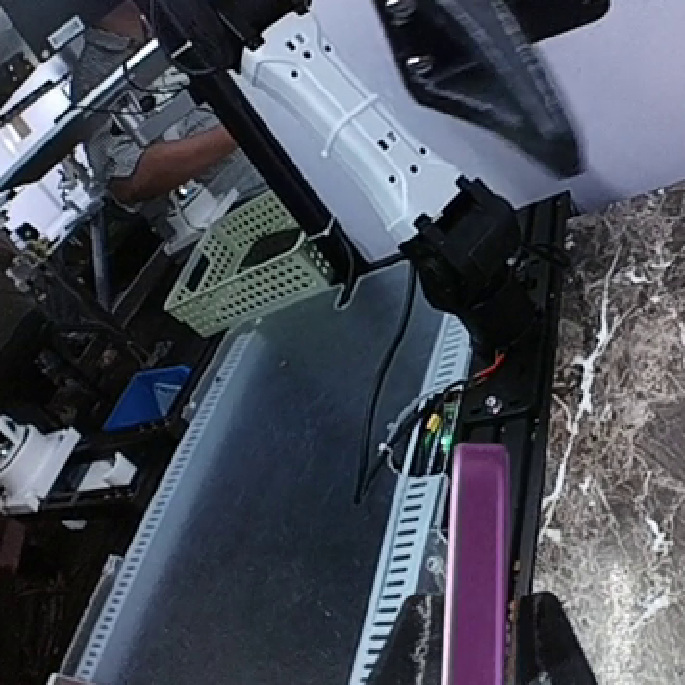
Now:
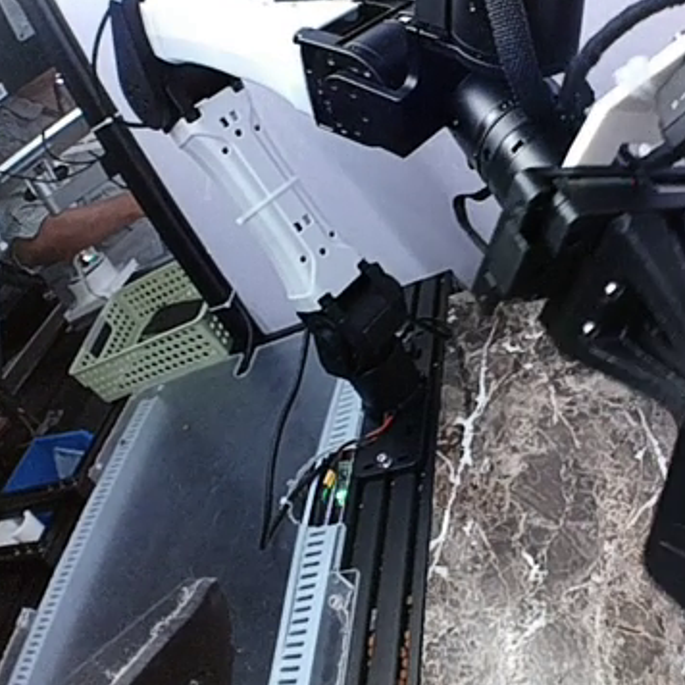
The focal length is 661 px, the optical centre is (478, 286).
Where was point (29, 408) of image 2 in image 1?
[139, 341]
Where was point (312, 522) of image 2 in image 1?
[413, 471]
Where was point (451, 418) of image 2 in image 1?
[569, 357]
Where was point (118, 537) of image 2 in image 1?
[209, 482]
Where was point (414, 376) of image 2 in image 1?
[528, 309]
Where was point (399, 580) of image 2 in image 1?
[505, 542]
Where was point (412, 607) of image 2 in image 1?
[519, 574]
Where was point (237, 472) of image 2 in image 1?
[335, 413]
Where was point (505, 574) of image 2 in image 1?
[625, 542]
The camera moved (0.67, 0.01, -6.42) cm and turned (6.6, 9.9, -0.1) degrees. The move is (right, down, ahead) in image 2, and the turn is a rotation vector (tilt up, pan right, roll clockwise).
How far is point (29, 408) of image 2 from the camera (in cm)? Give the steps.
Match in image 1: (139, 341)
Lens distortion: too large to triangulate
Depth by eye ≈ 290.7 cm
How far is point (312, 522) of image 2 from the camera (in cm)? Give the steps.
Match in image 1: (413, 471)
Lens distortion: too large to triangulate
Depth by eye ≈ 54.8 cm
